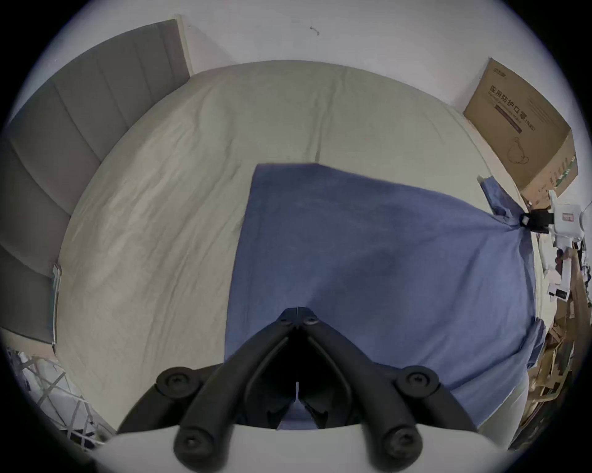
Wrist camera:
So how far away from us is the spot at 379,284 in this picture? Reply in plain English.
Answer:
The spot at 379,284 has a depth from the camera of 15.7 centimetres.
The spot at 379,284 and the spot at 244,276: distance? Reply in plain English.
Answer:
The spot at 379,284 and the spot at 244,276 sit about 13.0 centimetres from each other.
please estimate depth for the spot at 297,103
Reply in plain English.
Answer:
Seen from the camera, the spot at 297,103 lies at a depth of 27.9 centimetres.
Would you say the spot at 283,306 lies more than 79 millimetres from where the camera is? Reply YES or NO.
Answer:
YES
